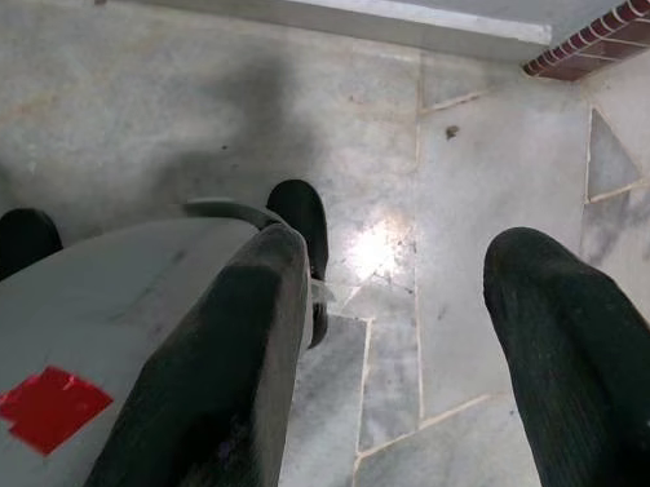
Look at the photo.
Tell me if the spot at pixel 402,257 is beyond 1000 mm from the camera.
no

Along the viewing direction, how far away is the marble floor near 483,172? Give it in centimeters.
61.5 cm

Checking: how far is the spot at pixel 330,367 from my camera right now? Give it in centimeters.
64.8 cm

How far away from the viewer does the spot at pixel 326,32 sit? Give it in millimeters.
589 mm

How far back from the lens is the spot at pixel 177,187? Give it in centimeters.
62.2 cm

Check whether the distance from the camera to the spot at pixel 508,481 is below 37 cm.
no

